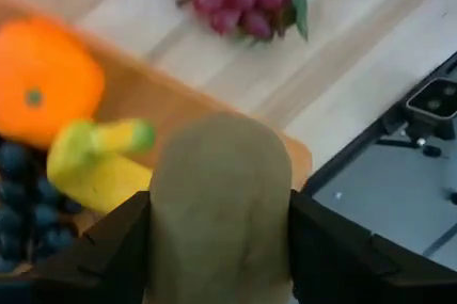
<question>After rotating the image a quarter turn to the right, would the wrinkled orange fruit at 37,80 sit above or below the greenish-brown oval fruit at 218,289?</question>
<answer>above</answer>
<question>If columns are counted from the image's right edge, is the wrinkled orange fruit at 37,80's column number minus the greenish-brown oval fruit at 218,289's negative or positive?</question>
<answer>positive</answer>
